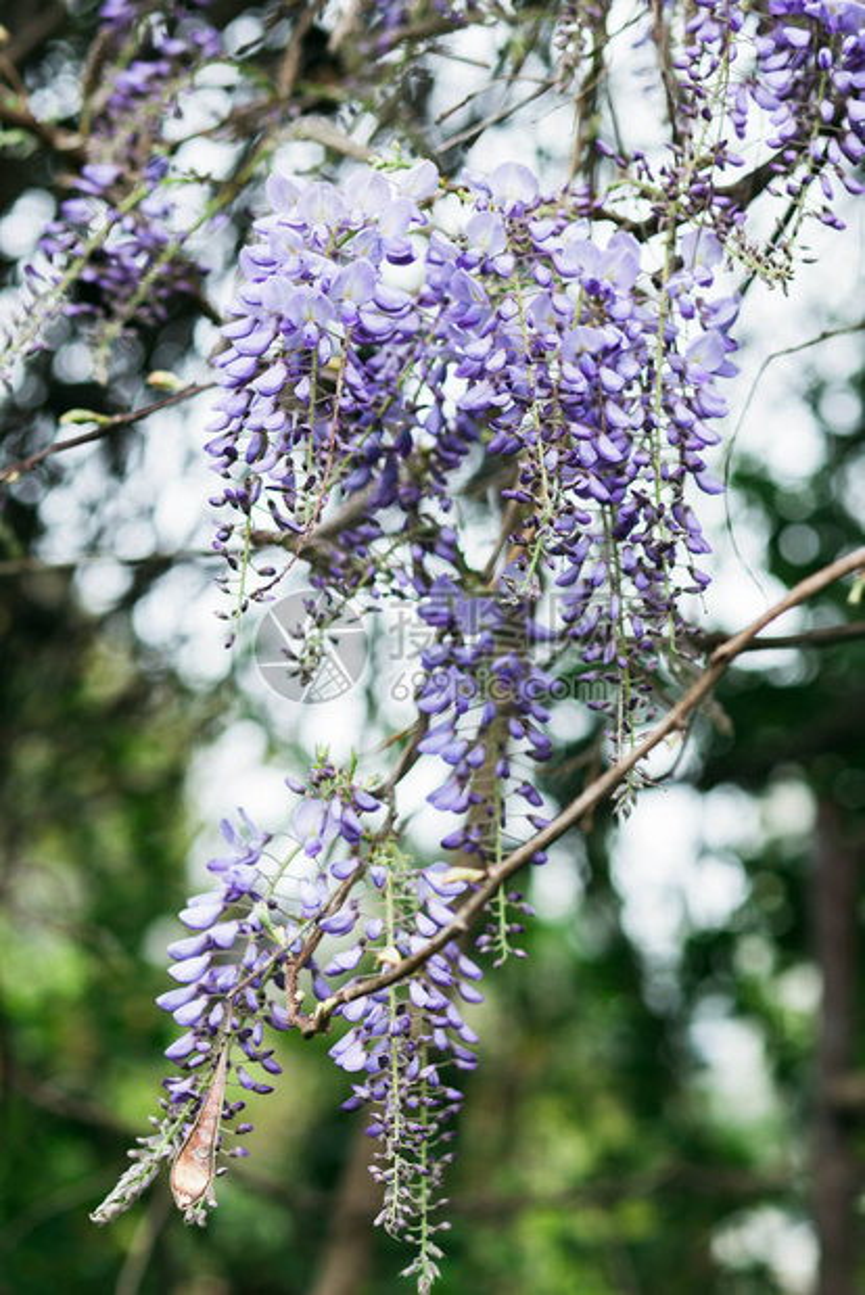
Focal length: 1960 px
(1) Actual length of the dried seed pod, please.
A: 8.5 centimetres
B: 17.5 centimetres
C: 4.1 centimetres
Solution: A
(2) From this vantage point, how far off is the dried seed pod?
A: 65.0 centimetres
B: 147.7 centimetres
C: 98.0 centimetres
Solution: C
